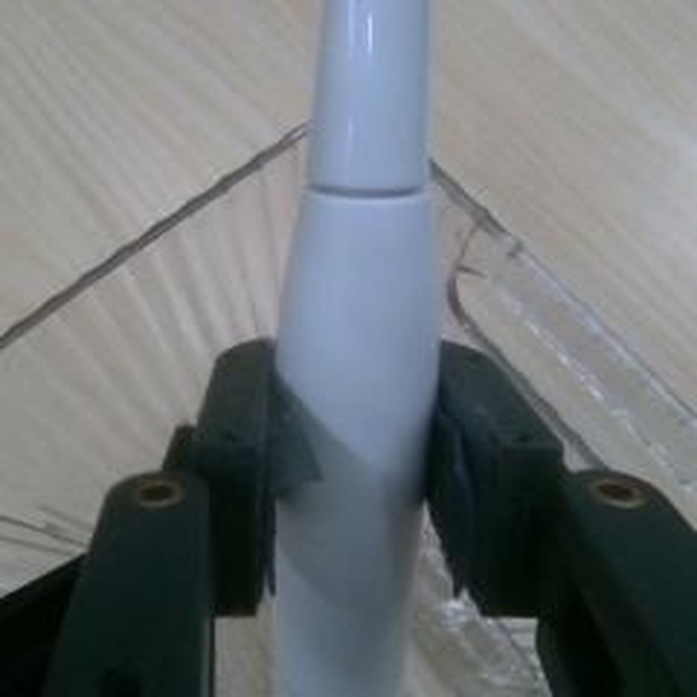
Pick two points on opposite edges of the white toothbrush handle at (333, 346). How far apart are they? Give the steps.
True span ≈ 2.2 cm
Endpoints: (277, 343), (436, 354)
Span in pixels = √((436 - 277)² + (354 - 343)²) = 159 px
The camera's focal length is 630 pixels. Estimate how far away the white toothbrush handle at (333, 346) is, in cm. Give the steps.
Depth = focal length × true span / span in pixels = 630 × 2.2 / 159 = 8.7 cm
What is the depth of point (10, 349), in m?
0.209
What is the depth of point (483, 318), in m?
0.211
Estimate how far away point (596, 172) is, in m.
0.230
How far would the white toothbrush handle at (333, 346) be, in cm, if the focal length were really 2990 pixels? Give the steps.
Depth = focal length × true span / span in pixels = 2990 × 2.2 / 159 = 41.4 cm
